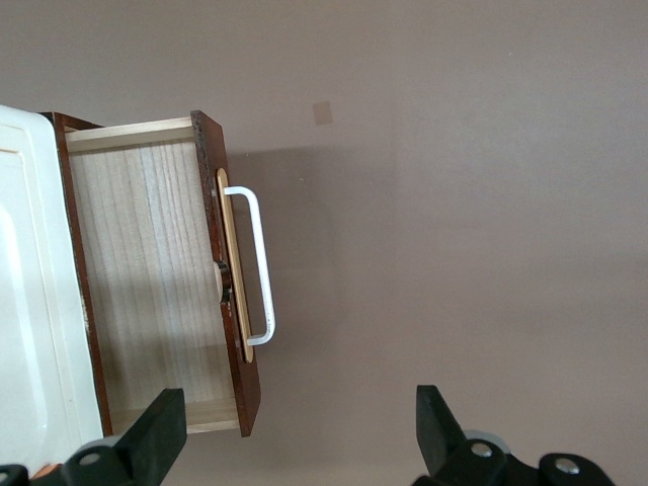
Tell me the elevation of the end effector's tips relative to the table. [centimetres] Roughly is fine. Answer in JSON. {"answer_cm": 40}
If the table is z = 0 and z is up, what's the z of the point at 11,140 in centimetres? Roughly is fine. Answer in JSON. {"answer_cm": 25}
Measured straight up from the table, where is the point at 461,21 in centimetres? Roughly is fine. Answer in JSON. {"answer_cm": 0}
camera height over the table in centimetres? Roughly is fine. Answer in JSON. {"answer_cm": 55}
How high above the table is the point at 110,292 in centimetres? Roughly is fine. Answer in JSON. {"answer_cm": 17}
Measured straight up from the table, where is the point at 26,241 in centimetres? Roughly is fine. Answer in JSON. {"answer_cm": 26}
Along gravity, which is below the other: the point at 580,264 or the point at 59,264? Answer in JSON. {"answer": "point at 580,264"}
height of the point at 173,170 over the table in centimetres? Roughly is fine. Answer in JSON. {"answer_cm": 15}
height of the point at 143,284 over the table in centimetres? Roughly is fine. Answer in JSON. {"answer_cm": 16}
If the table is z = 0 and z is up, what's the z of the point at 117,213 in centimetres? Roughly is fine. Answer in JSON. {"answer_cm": 16}
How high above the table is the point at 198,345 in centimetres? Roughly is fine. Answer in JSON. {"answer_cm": 15}
